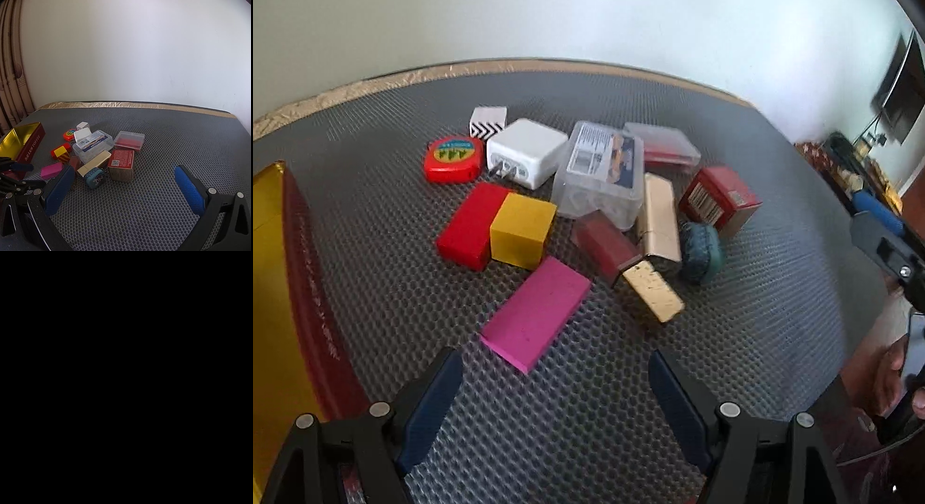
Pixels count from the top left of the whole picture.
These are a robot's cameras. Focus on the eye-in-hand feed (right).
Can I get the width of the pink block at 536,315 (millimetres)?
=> 35 millimetres
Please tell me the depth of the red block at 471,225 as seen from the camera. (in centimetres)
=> 18.0 centimetres
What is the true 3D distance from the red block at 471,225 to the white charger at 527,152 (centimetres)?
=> 7.3 centimetres
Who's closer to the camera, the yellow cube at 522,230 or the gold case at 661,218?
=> the yellow cube
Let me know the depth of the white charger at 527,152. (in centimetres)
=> 20.5 centimetres
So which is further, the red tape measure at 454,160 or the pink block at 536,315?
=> the red tape measure
